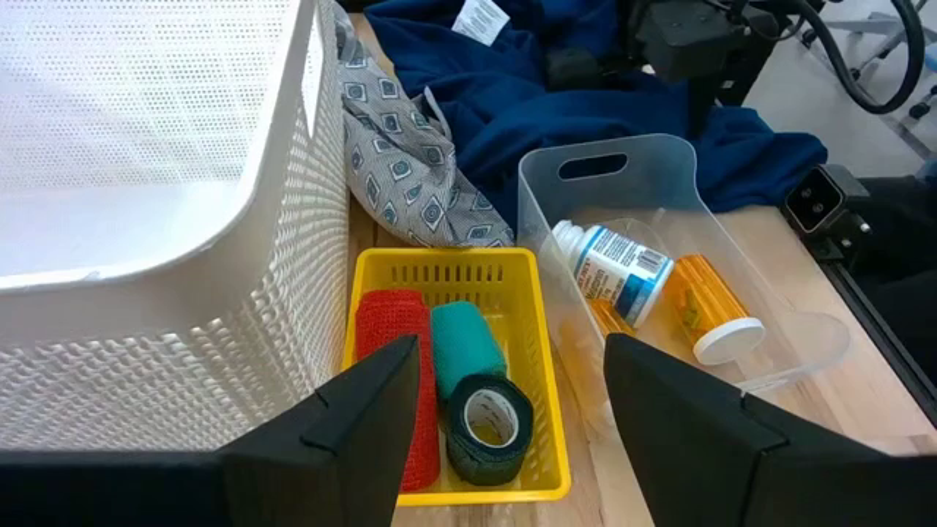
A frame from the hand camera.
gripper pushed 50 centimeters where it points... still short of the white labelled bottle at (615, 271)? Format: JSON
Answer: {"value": false}
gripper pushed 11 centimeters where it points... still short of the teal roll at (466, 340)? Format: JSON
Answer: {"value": true}
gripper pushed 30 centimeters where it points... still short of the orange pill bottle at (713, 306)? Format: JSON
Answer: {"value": false}
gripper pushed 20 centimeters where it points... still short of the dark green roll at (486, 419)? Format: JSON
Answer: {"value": false}
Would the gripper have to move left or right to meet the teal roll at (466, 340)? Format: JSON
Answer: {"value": "left"}
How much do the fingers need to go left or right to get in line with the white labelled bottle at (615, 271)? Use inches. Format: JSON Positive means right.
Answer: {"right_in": 3.4}
